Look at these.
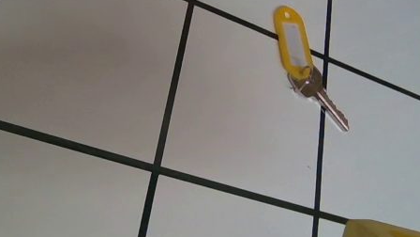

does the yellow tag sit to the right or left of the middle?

right

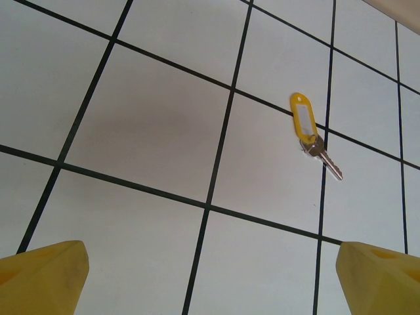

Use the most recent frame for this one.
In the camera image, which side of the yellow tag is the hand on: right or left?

left

